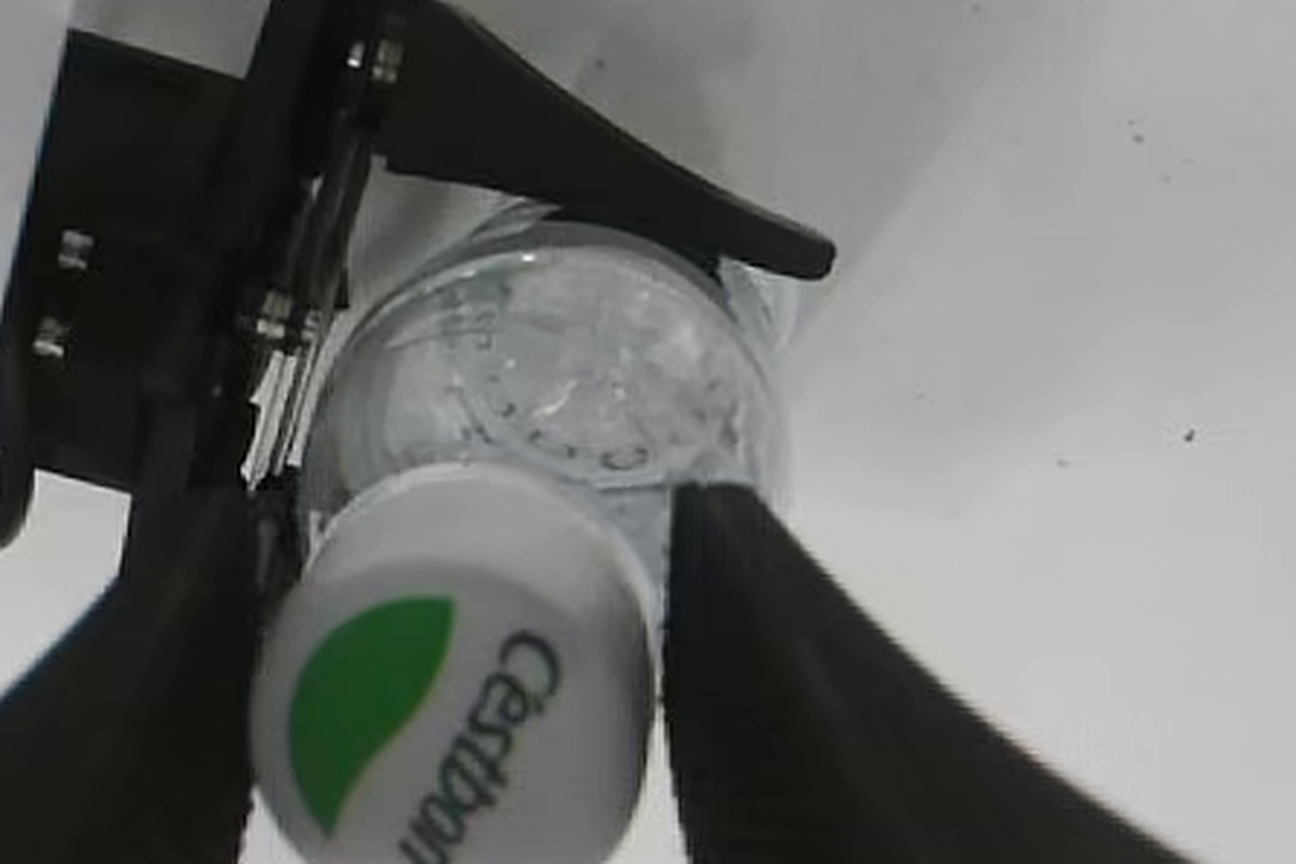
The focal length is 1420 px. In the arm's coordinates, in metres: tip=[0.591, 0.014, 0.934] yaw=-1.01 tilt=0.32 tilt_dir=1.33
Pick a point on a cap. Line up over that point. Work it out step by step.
Cap: at (453, 729)
Spot straight below the gripper: (468, 595)
Gap right in the picture: about 0.001 m
Gap up in the picture: about -0.008 m
Picture right, in the arm's axes = (cos(yaw), sin(yaw)) = (cos(-1.01), sin(-1.01)) = (0.532, -0.847)
Picture up, in the arm's axes = (-sin(yaw), cos(yaw)) = (0.847, 0.532)
Move = gap right * picture right + gap up * picture up = 0.001 * (0.532, -0.847) + (-0.008) * (0.847, 0.532) = (-0.006, -0.005) m
New position = tip + move = (0.591, 0.014) + (-0.006, -0.005) = (0.585, 0.009) m
Distance to move = sqrt((-0.006)^2 + (-0.005)^2) = 0.008 m
Lined up before moving (within 0.02 m)? 0.008 < 0.02, so yes
